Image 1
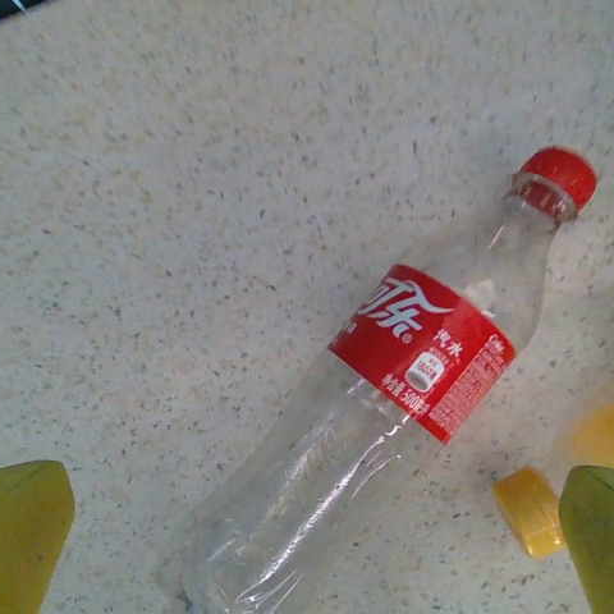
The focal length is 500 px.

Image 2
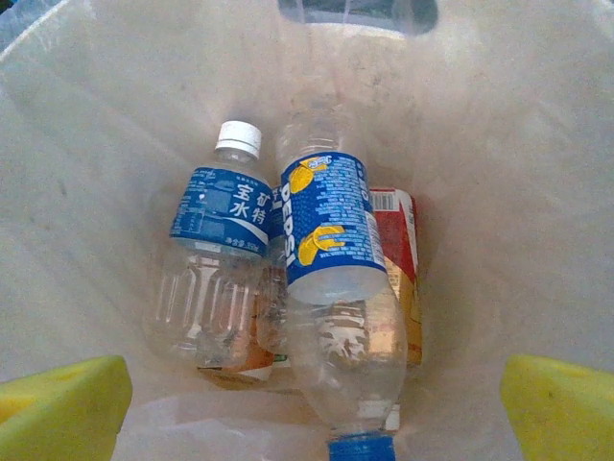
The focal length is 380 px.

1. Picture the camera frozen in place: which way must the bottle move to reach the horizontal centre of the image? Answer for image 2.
Right.
